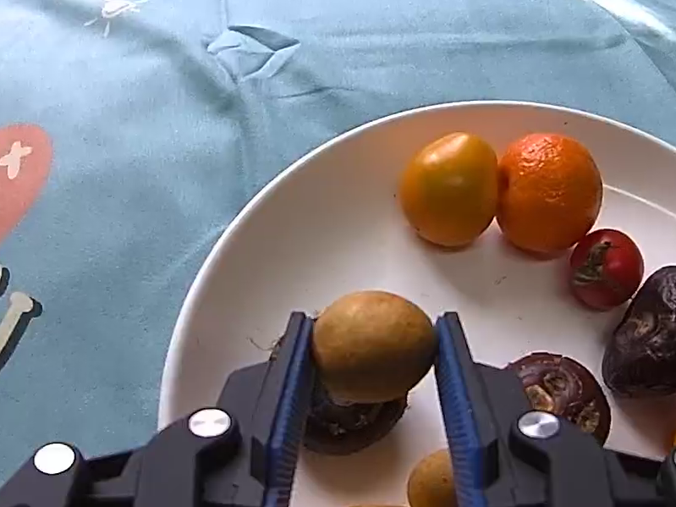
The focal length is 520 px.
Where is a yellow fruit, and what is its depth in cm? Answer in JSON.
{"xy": [447, 189], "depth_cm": 18.6}
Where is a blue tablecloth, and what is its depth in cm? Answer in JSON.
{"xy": [118, 62], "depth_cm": 25.4}
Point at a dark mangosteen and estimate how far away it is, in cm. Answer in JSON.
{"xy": [347, 423], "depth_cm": 13.8}
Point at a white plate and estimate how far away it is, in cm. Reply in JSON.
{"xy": [337, 199], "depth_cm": 19.3}
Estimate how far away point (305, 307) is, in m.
0.175
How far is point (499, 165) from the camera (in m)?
0.192
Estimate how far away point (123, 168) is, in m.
0.206
